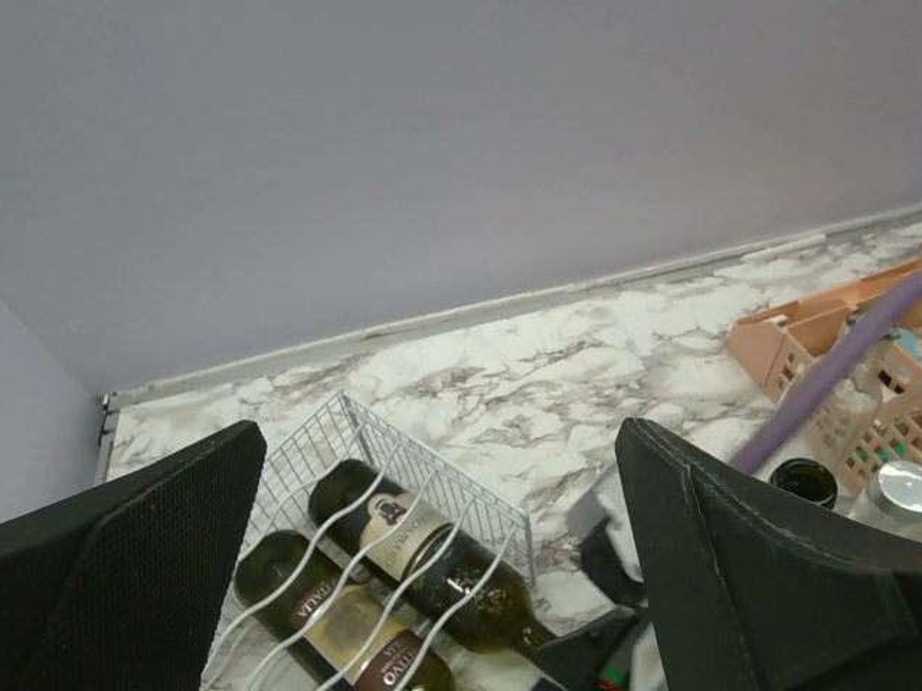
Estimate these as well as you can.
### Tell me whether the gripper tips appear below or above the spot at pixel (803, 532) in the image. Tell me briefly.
In the image, the gripper tips are above the spot at pixel (803, 532).

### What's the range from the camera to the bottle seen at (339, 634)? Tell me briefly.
466 mm.

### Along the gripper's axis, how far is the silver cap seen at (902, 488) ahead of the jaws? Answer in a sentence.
That'd be 77 mm.

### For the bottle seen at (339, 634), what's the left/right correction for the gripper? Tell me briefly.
Just about 90 mm to the left.

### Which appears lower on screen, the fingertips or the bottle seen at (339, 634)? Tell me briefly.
In the image, the bottle seen at (339, 634) appears lower than the fingertips.

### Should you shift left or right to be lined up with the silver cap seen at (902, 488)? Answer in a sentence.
Pretty sure it's right.

